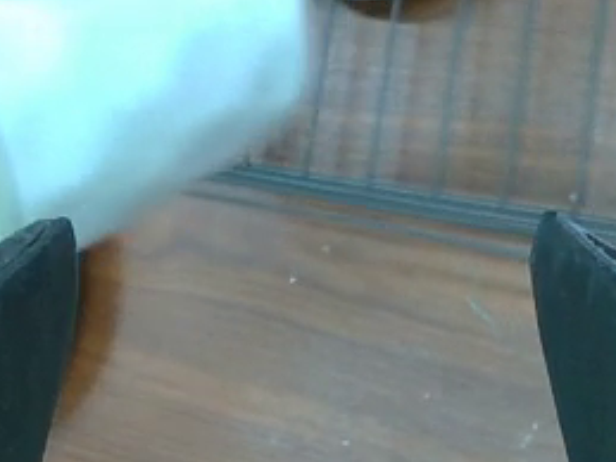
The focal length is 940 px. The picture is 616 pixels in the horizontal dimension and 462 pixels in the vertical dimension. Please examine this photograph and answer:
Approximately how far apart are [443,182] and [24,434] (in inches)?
12.81

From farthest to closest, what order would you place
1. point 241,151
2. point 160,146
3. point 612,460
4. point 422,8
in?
point 422,8 > point 241,151 > point 160,146 > point 612,460

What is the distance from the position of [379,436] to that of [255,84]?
0.264m

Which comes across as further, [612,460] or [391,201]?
[391,201]

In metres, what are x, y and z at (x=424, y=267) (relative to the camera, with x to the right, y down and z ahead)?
(0.053, 0.016, 0.434)

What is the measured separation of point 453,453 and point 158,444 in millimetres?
147

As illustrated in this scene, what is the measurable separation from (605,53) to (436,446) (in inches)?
7.48

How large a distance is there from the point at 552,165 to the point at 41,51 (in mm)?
289

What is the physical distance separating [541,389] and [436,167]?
107 mm

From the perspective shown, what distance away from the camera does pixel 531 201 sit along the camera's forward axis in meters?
0.418

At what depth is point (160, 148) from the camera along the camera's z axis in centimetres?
19.8

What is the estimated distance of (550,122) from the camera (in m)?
0.416

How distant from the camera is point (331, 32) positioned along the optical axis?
45.3 cm

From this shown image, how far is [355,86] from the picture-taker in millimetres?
448

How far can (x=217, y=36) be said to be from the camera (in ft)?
0.650

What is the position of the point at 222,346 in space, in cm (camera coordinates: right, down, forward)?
(-4.2, 5.5, 46.7)

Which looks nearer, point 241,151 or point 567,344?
point 567,344

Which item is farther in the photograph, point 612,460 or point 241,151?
point 241,151

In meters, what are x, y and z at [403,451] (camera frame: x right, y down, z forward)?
(0.043, 0.098, 0.435)

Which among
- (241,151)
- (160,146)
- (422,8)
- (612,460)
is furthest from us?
(422,8)

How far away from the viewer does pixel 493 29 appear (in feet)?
1.396

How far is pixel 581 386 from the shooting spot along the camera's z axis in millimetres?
125

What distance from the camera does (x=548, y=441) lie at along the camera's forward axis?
41.4 cm
